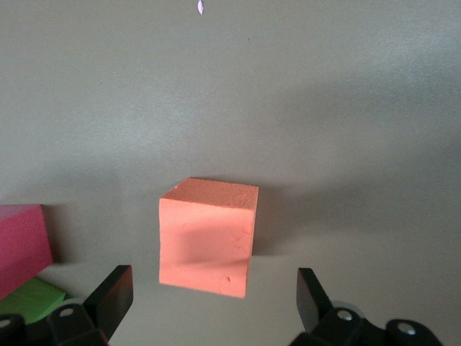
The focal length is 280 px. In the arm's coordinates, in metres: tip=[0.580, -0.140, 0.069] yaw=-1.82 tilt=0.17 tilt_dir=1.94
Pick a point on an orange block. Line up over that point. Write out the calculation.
Orange block: pixel (207, 236)
Going straight down, the gripper lands at: (220, 267)
Error right in the image ≈ -0.008 m
Error up in the image ≈ 0.022 m
Image right, in the arm's axes = (cos(yaw), sin(yaw)) = (cos(-1.82), sin(-1.82)) = (-0.247, -0.969)
Image up, in the arm's axes = (-sin(yaw), cos(yaw)) = (0.969, -0.247)
Move = error right · image right + error up · image up = -0.008 · (-0.247, -0.969) + 0.022 · (0.969, -0.247) = (0.023, 0.002) m
Goal = tip + move = (0.580, -0.140) + (0.023, 0.002) = (0.603, -0.138) m
Distance to move = √(0.023² + 0.002²) = 0.023 m
Lined up already (within 0.02 m)? 0.023 ≥ 0.02, so no
